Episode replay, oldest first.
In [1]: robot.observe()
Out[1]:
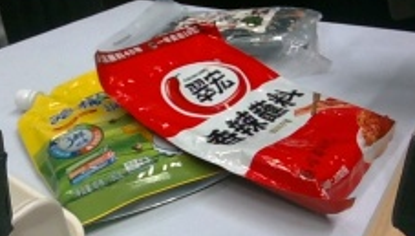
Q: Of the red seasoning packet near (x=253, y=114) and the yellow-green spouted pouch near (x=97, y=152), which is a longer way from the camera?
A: The red seasoning packet.
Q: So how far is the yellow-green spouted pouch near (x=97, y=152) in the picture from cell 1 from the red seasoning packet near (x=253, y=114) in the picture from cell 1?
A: 12.3 cm.
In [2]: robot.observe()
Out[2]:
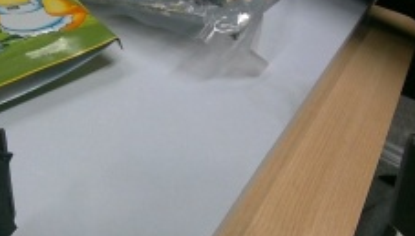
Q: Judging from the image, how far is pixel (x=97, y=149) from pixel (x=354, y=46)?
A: 28.1 cm.
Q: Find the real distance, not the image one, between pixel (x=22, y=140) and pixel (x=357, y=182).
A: 19.4 cm.
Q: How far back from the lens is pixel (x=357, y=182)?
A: 24.9 cm.
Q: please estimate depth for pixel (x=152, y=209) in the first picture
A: 25.1 cm.
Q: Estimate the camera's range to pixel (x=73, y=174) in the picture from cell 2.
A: 18.4 cm.
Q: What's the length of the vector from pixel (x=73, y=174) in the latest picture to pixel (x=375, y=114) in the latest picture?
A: 22.9 cm.
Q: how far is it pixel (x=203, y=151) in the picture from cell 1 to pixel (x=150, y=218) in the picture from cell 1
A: 5.6 cm.
